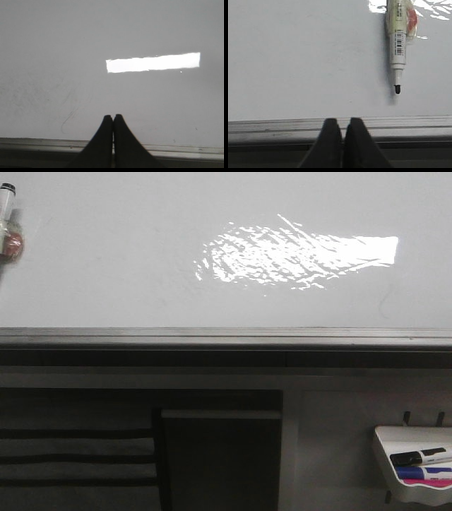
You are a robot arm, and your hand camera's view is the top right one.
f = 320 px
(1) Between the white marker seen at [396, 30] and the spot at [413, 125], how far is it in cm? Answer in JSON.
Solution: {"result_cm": 8.7}
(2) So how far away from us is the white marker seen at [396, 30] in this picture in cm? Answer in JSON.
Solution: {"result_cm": 29.7}
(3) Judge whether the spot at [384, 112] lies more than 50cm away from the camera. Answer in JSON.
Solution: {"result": false}
